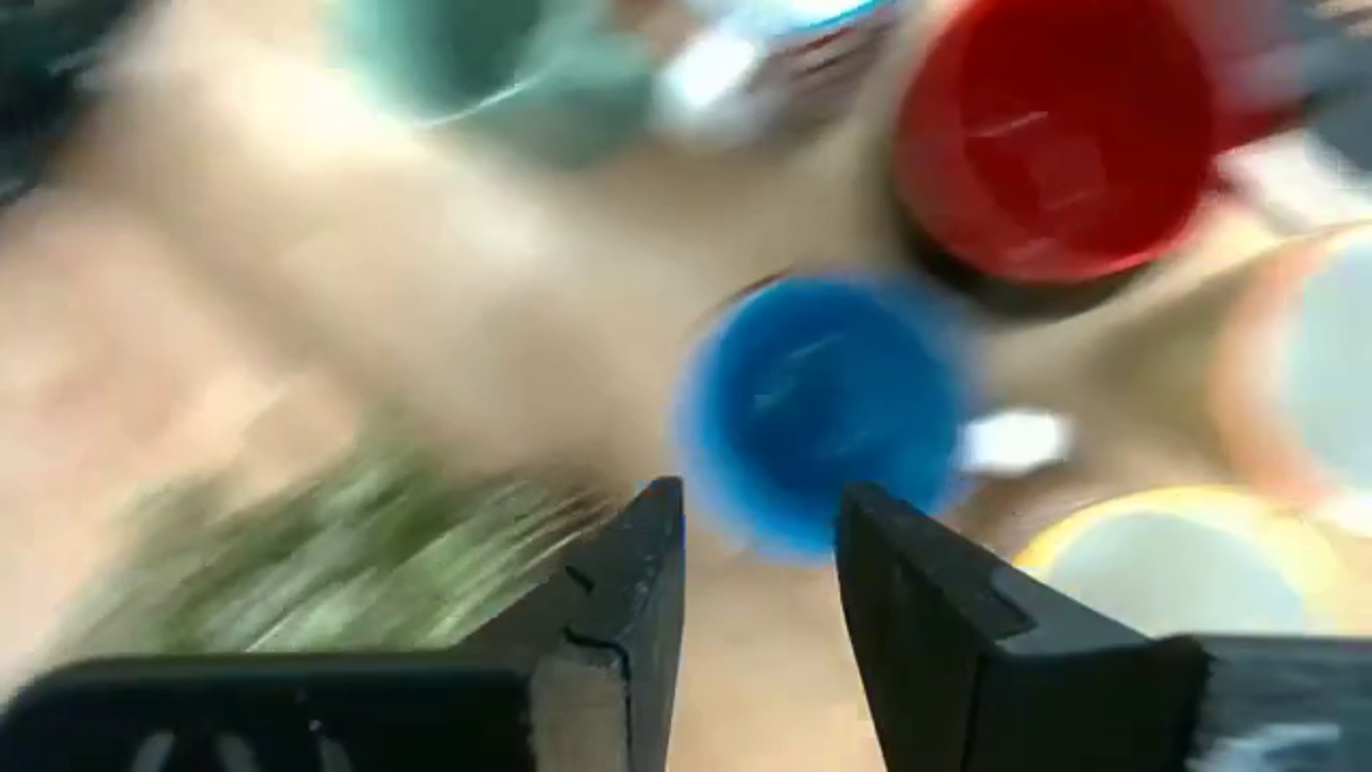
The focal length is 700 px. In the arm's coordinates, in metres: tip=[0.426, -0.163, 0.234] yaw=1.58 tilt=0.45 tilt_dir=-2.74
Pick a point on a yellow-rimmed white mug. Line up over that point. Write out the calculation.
Yellow-rimmed white mug: pixel (1184, 558)
Spot straight below the gripper: (805, 455)
Gap right in the image ~ 0.105 m
Gap up in the image ~ -0.023 m
Image right, in the arm's axes = (cos(yaw), sin(yaw)) = (cos(1.58), sin(1.58)) = (-0.009, 1.000)
Image up, in the arm's axes = (-sin(yaw), cos(yaw)) = (-1.000, -0.009)
Move = gap right * image right + gap up * image up = 0.105 * (-0.009, 1.000) + (-0.023) * (-1.000, -0.009) = (0.022, 0.105) m
New position = tip + move = (0.426, -0.163) + (0.022, 0.105) = (0.448, -0.058) m
Length of the move = sqrt(0.022**2 + 0.105**2) = 0.107 m
Lined up to begin with (within 0.02 m)? 0.107 >= 0.02, so no
